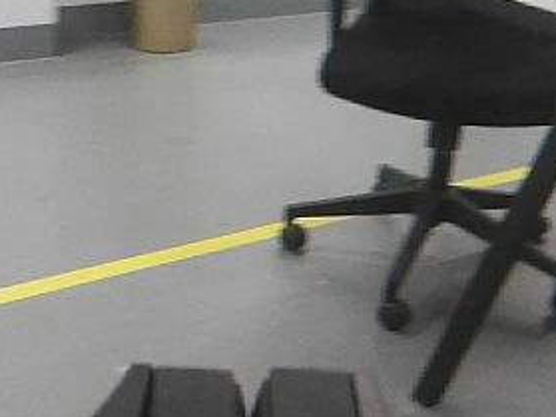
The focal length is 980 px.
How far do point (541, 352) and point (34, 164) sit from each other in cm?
137.2

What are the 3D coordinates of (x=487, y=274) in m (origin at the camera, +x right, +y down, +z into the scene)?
(0.318, 0.100, 1.517)

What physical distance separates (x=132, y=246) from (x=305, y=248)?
0.388 m

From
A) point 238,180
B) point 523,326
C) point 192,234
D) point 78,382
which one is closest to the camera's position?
point 78,382

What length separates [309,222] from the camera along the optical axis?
234.5 centimetres

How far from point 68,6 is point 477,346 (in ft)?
7.742

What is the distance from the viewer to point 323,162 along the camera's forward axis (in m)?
2.722

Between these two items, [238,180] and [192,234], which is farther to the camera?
[238,180]

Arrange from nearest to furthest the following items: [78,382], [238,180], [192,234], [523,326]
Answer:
[78,382], [523,326], [192,234], [238,180]

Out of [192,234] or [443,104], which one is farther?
[192,234]

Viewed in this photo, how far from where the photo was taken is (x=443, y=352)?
5.343 feet

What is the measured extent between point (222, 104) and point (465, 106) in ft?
4.668

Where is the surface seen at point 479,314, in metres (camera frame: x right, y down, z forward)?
(0.315, 0.165, 1.559)

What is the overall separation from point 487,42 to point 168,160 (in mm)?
1021

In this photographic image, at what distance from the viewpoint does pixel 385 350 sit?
185.6 cm

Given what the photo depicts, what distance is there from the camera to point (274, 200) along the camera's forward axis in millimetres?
2461

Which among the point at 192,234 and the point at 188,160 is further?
the point at 188,160

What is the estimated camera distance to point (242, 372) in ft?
5.699

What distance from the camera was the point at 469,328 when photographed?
1581 millimetres

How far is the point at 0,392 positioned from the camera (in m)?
1.636

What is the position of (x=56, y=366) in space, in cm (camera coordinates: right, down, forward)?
(-38.9, 27.8, 171.9)

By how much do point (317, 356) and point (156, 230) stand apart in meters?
0.611

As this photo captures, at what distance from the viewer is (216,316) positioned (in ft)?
6.289
